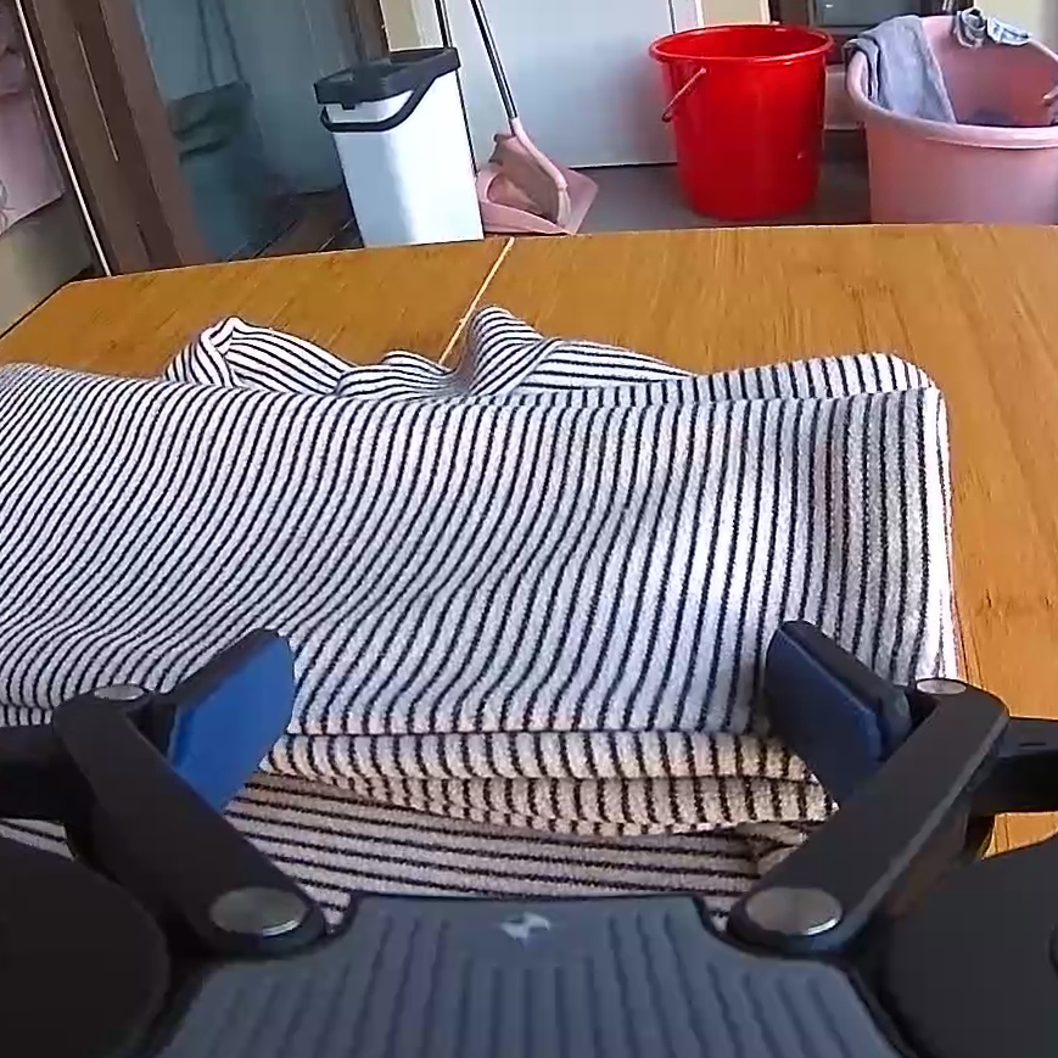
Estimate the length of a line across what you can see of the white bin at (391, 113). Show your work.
Real span: about 23.0 cm
Edges: (339, 159), (467, 141)
Apparent span = sqrt((467 - 339)^2 + (159 - 141)^2) = 129 px
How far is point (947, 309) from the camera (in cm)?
29.3
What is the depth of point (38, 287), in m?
1.694
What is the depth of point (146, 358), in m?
0.368
